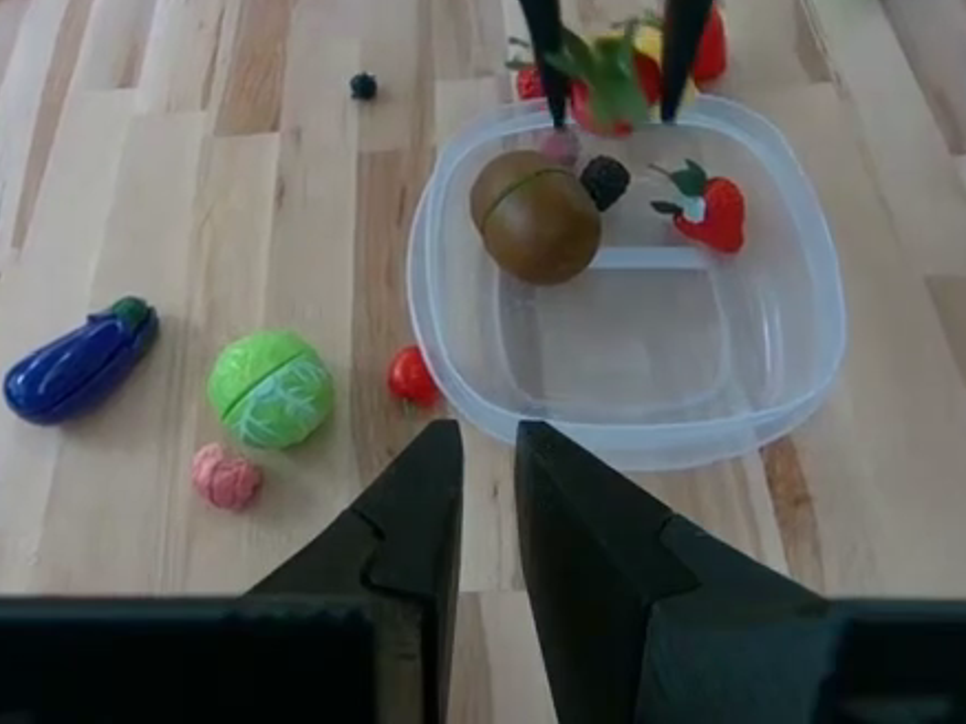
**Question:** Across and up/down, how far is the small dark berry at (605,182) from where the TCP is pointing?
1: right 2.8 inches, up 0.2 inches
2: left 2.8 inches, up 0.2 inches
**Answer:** 1

